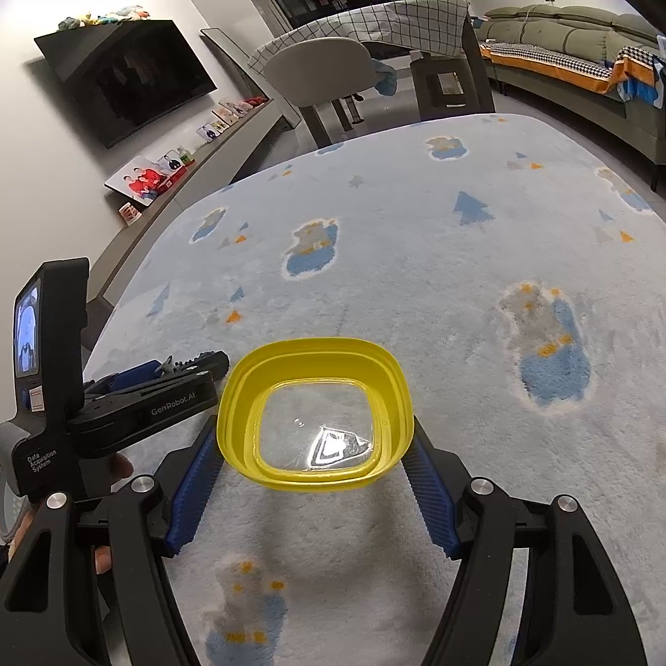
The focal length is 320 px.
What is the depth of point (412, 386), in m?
0.166
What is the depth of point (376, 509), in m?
0.136
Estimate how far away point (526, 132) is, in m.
0.270
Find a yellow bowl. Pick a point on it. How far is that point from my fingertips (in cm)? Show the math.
Where the fingertips would meet: pixel (315, 436), depth ≈ 12.9 cm
Yellow bowl: pixel (360, 363), depth ≈ 13.6 cm
Ahead = object depth − fingertip depth = 13.6 − 12.9 = 0.7 cm
Right of the fingertips ≈ 2.0 cm
Down from the fingertips ≈ -3.0 cm
Straight-line distance = √(ahead² + right² + down²) = √(0.7² + 2.0² + (-3.0)²) = 3.7 cm
